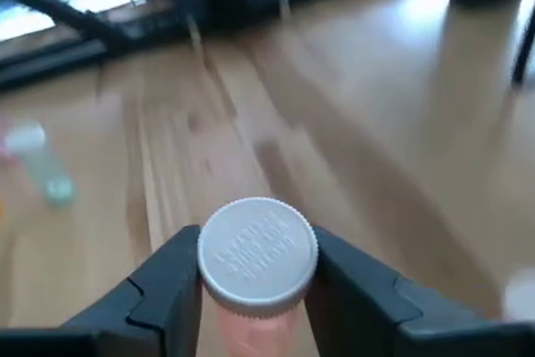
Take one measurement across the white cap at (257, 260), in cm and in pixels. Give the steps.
Physical size ≈ 2.7 cm
Opposite edges: (257, 197), (257, 320)
Apparent size = 320 − 197 = 123 px
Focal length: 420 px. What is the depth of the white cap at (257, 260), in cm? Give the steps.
Distance from the camera = focal length × physical size ÷ apparent size = 420 × 2.7 ÷ 123 = 9.2 cm
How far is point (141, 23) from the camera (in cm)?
51.7
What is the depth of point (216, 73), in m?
0.425
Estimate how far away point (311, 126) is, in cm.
33.3
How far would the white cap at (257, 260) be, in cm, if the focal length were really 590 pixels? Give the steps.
Distance from the camera = focal length × physical size ÷ apparent size = 590 × 2.7 ÷ 123 = 13.0 cm
